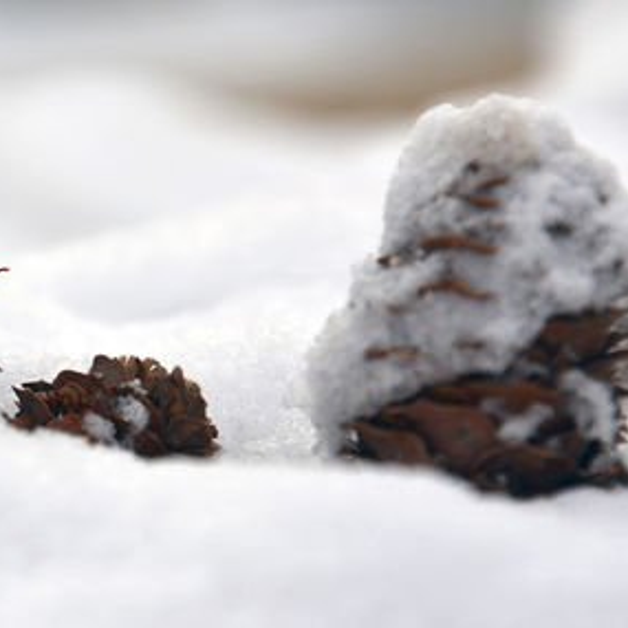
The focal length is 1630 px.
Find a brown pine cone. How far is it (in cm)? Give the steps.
Pixel: (499, 309)
Endpoints: (450, 472), (556, 120)
Apparent size = sqrt((556 - 450)^2 + (472 - 120)^2) = 368 px
Actual size: about 5.8 cm
Distance = focal length * actual size / apparent size = 1630 * 5.8 / 368 = 25.7 cm
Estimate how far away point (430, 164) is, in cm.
26.3
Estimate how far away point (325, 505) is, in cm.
23.1
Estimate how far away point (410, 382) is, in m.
0.256
